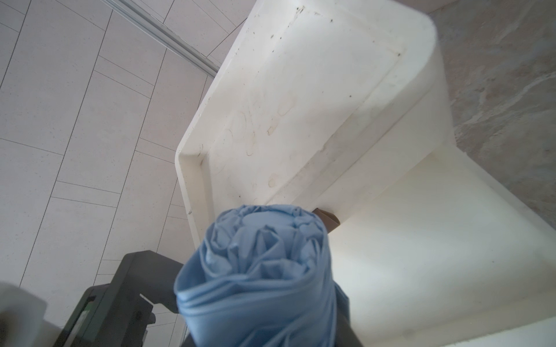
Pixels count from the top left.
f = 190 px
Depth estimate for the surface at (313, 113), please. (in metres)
about 0.171 m
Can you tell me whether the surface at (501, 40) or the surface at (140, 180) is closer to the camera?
the surface at (501, 40)
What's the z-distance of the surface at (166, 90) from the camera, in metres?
about 0.580 m
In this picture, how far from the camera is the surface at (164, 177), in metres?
about 0.608 m
